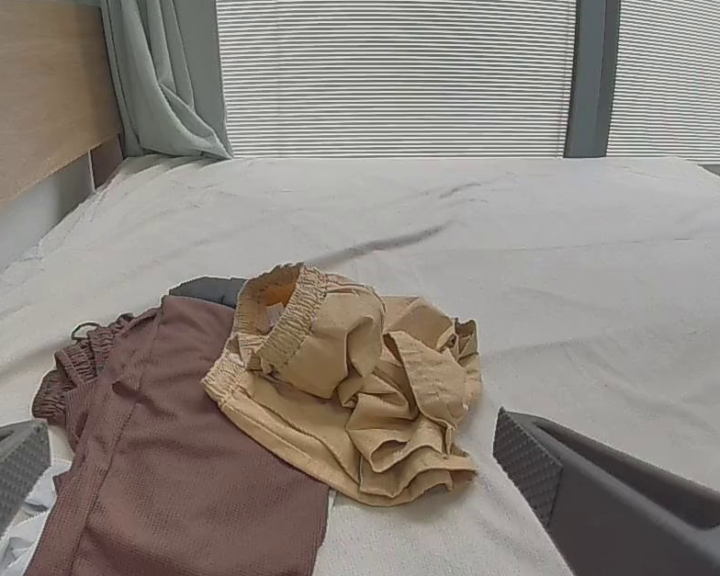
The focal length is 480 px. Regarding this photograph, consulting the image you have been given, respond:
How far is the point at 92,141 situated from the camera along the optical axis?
106.5cm

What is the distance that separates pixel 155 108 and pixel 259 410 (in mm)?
1079

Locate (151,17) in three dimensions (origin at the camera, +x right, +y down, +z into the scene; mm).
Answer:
(-555, -728, 1070)

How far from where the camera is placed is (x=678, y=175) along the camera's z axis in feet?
4.648

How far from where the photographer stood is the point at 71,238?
787 millimetres

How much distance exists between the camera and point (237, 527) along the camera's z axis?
1.120ft

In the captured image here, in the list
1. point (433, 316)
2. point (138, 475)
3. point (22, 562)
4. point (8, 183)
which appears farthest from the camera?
point (8, 183)

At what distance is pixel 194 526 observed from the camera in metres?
0.328

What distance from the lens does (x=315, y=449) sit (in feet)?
1.394

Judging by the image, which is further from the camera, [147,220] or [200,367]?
[147,220]

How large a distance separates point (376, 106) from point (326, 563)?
1.382m

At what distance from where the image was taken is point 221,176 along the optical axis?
3.925ft

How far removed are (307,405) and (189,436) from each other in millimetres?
122

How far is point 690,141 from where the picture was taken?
168.4cm

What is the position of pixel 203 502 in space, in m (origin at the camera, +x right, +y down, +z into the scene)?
(-0.114, 0.170, 0.349)

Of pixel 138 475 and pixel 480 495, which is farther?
pixel 480 495

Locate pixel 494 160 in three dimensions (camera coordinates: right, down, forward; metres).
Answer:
(0.436, -0.390, 1.480)

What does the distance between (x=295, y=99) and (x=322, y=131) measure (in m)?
0.139

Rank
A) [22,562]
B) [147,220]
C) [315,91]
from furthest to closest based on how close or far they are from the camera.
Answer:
1. [315,91]
2. [147,220]
3. [22,562]

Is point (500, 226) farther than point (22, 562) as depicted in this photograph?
Yes

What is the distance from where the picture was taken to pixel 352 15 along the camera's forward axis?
1.334m

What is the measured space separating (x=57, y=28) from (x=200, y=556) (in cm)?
111.8

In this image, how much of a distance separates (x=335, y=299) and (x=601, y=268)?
22.79 inches
